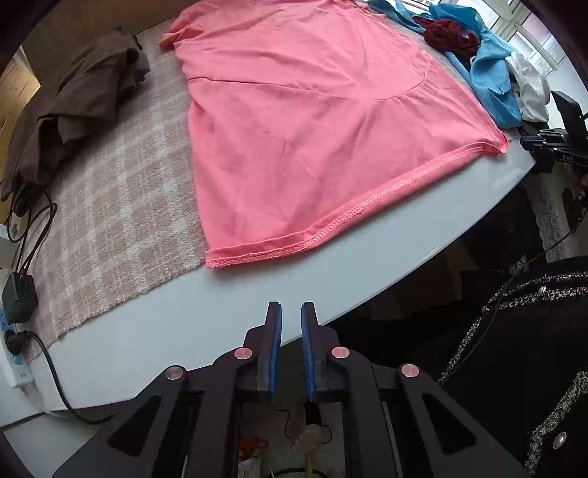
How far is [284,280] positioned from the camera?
14.9 cm

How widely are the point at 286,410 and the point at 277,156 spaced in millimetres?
975

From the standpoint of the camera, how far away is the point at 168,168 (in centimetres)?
15.6

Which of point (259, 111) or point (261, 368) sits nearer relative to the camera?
point (261, 368)

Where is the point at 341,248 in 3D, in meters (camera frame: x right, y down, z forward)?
(0.035, -0.001, 0.157)

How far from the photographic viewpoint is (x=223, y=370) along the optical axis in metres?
0.066

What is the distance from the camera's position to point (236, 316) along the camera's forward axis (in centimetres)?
14.2

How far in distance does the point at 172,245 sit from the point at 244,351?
0.106 metres

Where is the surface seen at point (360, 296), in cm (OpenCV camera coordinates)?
(4.8, 3.3, 15.2)

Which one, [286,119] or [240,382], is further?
[286,119]

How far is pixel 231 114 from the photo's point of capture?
16.9 centimetres

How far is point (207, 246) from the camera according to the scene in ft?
0.487

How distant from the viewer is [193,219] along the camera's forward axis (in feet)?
0.495

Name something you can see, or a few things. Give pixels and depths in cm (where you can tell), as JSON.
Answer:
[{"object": "pink T-shirt", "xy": [312, 129], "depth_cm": 17.2}, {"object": "checked cloth", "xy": [110, 221], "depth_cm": 14.4}, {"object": "power strip", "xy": [14, 371]}, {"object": "grey table", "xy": [184, 324], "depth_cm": 13.8}, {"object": "brown garment", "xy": [74, 103]}]

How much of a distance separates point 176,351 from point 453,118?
0.385 m

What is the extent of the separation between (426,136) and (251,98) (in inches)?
7.12

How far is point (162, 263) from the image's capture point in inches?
5.64

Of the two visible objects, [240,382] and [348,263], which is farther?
[348,263]
